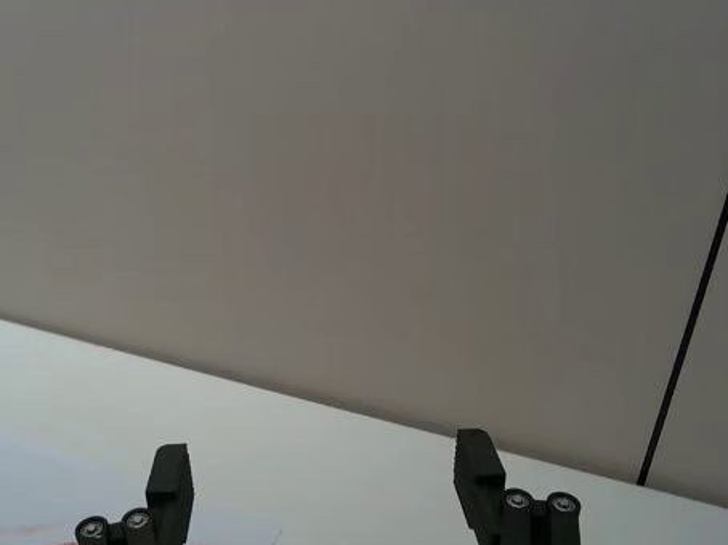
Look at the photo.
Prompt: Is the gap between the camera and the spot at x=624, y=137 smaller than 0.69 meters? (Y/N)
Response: Y

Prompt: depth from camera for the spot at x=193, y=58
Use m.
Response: 0.443 meters

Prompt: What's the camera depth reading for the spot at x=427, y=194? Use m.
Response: 0.430 meters

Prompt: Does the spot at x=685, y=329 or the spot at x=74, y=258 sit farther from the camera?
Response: the spot at x=74, y=258

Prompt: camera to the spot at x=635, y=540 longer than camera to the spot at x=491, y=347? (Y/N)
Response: N

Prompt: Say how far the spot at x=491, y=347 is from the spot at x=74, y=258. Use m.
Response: 0.344 meters

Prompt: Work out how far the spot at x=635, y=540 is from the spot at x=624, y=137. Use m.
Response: 0.238 meters

